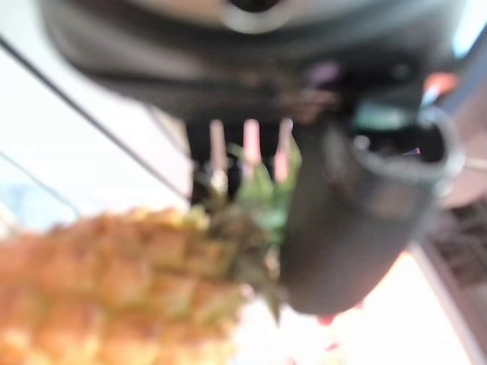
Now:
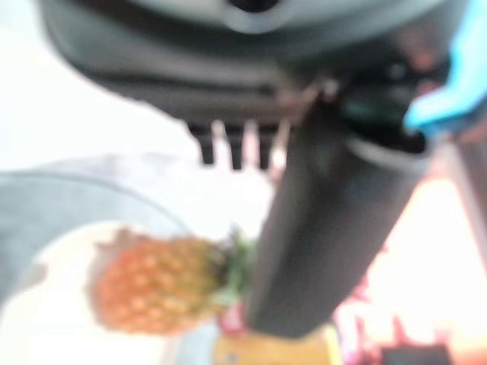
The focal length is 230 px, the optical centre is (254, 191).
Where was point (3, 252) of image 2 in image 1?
out of view
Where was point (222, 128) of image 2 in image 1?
moved
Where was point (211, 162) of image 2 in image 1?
moved
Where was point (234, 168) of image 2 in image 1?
moved
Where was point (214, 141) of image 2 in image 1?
moved
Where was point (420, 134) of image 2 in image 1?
on the gripper
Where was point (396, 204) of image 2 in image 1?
on the gripper
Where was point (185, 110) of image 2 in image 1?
on the gripper
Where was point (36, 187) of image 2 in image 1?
out of view
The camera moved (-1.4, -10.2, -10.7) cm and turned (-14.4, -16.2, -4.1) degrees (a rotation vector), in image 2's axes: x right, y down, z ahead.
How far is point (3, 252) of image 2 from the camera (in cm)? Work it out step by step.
Same point in image 1: out of view, so can't triangulate
Depth by eye ≈ 15.3 cm
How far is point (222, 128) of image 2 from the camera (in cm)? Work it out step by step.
Same point in image 1: it moved, so can't triangulate
Depth by eye ≈ 12.1 cm
